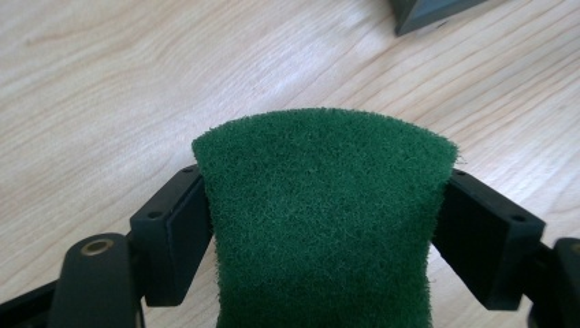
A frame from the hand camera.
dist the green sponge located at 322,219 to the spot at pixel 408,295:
1.3 inches.
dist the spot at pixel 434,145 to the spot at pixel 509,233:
1.1 inches.
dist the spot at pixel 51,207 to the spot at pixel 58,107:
2.0 inches.
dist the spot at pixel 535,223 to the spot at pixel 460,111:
4.0 inches.
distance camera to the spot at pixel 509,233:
2.6 inches.
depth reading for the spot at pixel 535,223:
2.5 inches.
